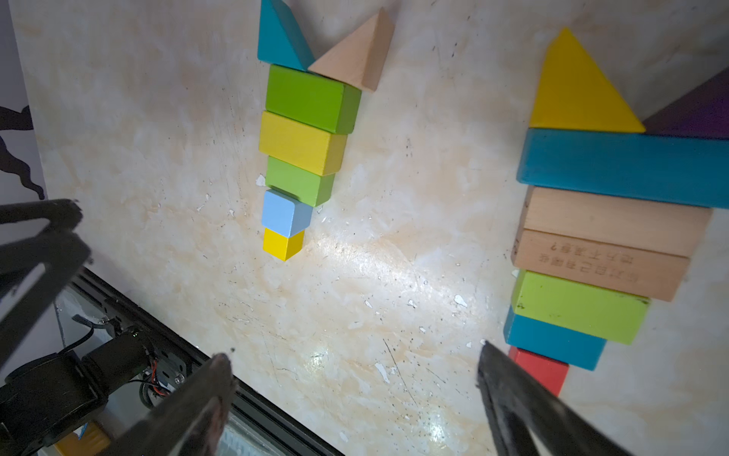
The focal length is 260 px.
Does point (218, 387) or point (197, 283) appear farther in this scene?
point (197, 283)

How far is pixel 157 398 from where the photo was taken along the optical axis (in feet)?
1.403

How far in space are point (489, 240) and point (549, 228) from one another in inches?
1.42

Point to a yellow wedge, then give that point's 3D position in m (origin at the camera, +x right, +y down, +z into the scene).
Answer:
(578,86), at (0.105, -0.059, 0.121)

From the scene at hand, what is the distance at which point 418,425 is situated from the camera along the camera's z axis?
24.2 centimetres

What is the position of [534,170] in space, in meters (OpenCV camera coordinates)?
(0.102, -0.027, 0.147)

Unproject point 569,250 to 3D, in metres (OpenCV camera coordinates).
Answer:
(0.125, 0.016, 0.150)

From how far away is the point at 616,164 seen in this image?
13.2 cm

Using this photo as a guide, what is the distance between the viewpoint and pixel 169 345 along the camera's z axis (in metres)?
0.374

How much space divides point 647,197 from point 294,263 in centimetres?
25.0

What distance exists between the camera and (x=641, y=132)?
0.388ft

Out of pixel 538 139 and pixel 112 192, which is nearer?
pixel 538 139

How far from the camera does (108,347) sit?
362 mm

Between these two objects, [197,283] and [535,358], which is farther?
[197,283]

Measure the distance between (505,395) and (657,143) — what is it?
0.454 feet

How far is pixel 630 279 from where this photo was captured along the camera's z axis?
0.467 feet

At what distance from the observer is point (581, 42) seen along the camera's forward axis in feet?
0.452

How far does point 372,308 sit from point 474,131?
15.6cm
